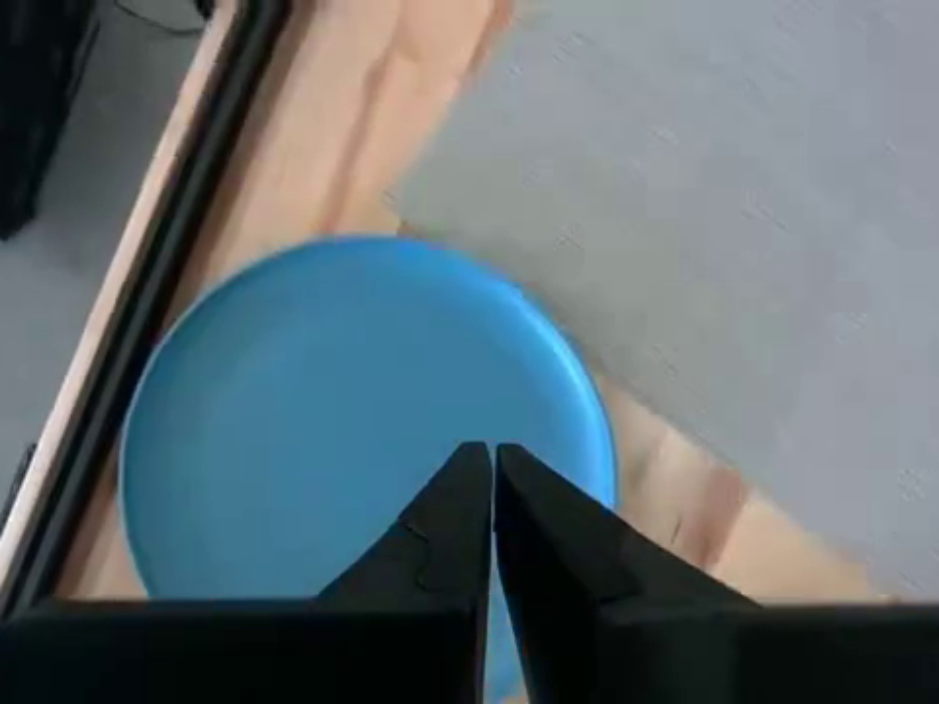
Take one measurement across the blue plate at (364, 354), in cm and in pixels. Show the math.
Physical size ~ 24.8 cm
Edge pixels: (123, 475), (567, 343)
Size in the image = sqrt((567 - 123)**2 + (475 - 343)**2) = 463 px
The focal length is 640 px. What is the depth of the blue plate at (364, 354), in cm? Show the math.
Distance from the camera = focal length * physical size / size in the image = 640 * 24.8 / 463 = 34.3 cm
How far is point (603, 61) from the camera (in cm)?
33.8
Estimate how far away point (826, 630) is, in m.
0.034
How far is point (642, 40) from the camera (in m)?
0.336
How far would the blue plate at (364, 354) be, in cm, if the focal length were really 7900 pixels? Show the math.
Distance from the camera = focal length * physical size / size in the image = 7900 * 24.8 / 463 = 423.2 cm
